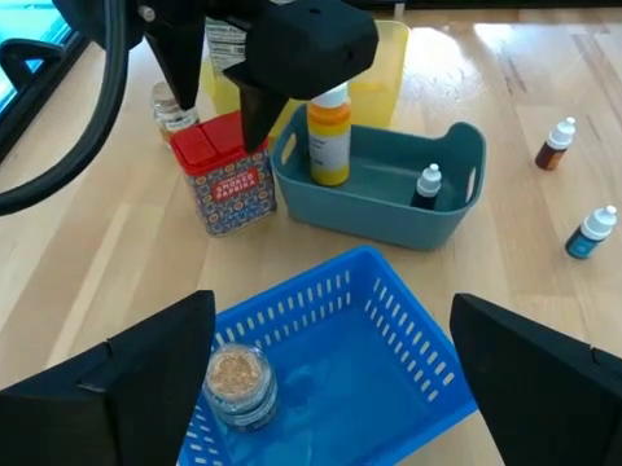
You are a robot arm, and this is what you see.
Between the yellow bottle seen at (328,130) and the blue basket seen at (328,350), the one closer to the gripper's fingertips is the blue basket.
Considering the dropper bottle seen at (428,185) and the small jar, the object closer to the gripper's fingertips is the small jar.
